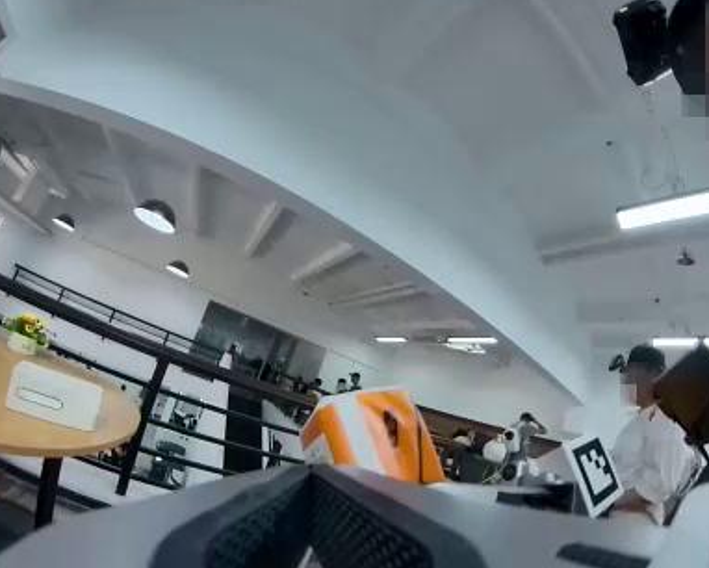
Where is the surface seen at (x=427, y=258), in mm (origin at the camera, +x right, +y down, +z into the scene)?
(524, -183, 2031)

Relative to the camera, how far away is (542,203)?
2.74 metres

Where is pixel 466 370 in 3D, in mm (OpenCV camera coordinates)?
(2402, 1743, 5635)

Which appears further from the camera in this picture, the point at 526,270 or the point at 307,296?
the point at 307,296

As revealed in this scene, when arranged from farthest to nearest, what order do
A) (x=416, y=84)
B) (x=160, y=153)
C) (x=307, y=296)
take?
(x=307, y=296)
(x=160, y=153)
(x=416, y=84)

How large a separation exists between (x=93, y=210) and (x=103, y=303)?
1946 millimetres

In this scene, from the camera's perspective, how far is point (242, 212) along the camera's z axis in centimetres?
458.5

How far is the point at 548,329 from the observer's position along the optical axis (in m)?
3.00

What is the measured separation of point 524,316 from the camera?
2.71 meters

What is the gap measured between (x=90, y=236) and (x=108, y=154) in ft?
6.71

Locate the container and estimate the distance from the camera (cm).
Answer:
(56, 396), 39.3 cm

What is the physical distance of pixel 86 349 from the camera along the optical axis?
3.61 m

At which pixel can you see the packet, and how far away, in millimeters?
(372, 435), 157 millimeters

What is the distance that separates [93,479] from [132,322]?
482.4cm

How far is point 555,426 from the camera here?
14.011 ft

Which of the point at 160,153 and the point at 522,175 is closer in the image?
the point at 522,175

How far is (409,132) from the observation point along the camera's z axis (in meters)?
2.27

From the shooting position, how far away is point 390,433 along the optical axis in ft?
0.54

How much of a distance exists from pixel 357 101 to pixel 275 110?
72.5 cm
